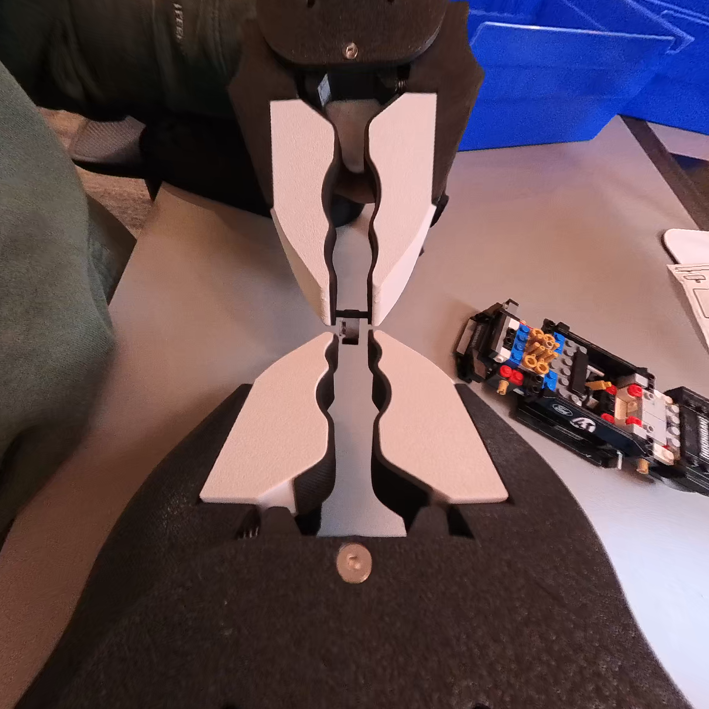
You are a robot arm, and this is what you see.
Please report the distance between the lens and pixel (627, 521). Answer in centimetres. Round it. 18 cm.
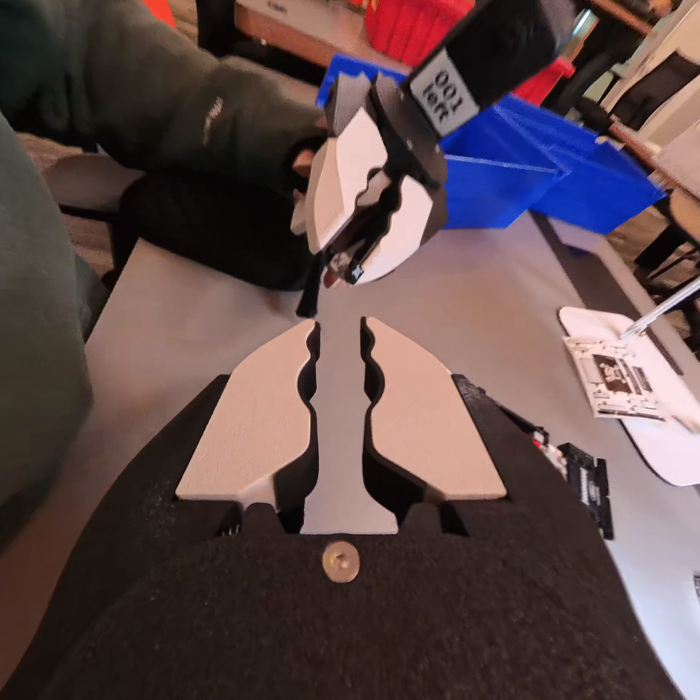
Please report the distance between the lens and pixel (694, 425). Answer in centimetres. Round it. 38 cm.
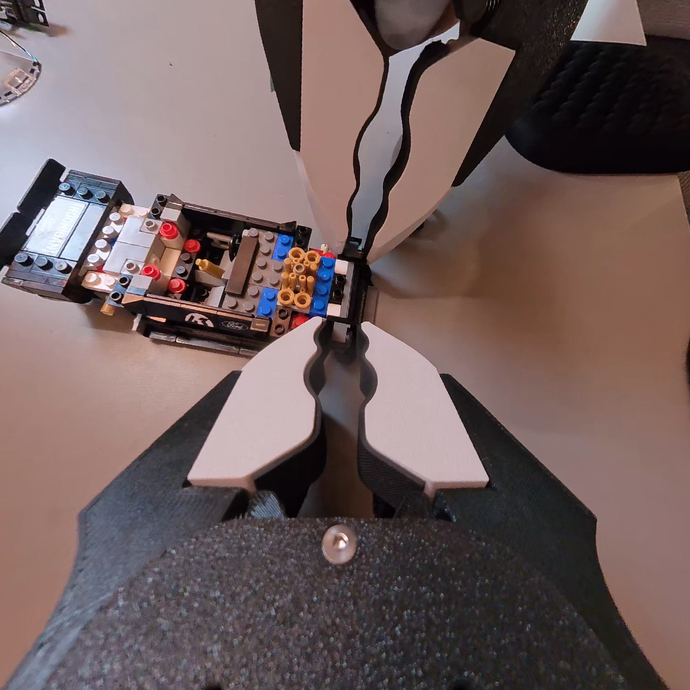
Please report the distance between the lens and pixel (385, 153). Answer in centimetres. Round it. 21 cm.
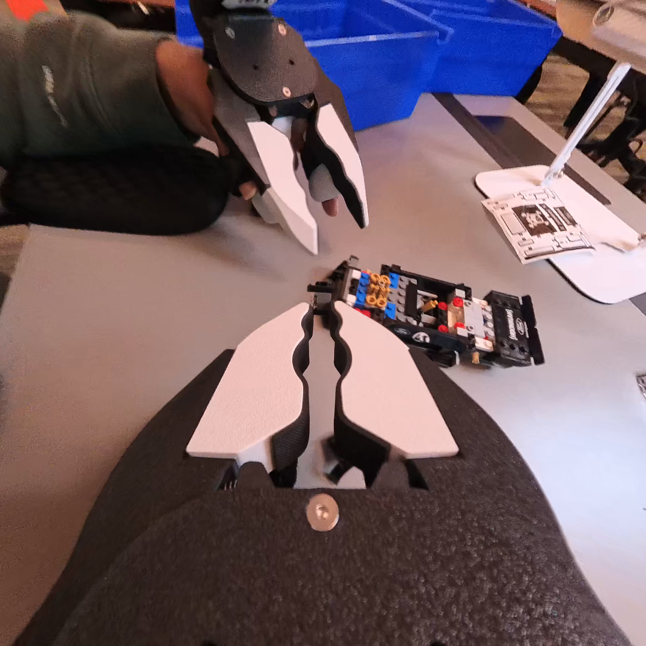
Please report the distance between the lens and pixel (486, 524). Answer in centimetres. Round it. 5 cm.
